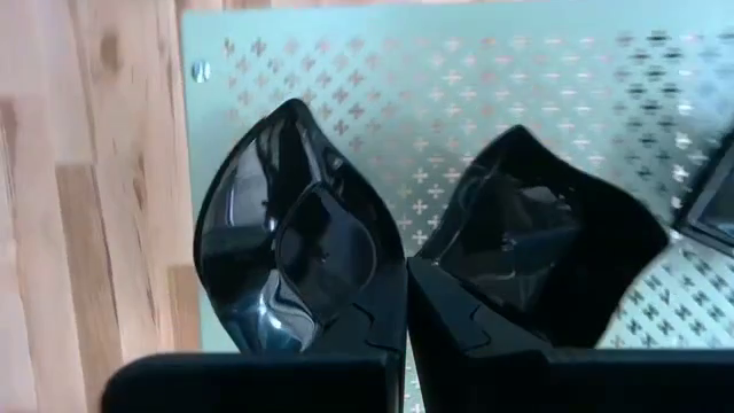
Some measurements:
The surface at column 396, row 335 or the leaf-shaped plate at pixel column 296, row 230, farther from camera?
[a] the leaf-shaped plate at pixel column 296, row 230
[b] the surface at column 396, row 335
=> [a] the leaf-shaped plate at pixel column 296, row 230
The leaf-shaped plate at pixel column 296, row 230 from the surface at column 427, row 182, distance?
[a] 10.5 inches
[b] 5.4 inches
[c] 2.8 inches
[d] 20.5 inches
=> [c] 2.8 inches
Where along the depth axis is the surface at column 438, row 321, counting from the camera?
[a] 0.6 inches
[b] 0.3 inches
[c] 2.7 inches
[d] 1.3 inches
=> [c] 2.7 inches
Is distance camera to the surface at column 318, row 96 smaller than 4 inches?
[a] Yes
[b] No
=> [b] No
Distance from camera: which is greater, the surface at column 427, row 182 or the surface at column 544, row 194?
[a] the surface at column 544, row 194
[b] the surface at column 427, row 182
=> [b] the surface at column 427, row 182
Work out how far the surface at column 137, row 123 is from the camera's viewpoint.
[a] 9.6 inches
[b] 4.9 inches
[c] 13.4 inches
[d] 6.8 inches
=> [c] 13.4 inches
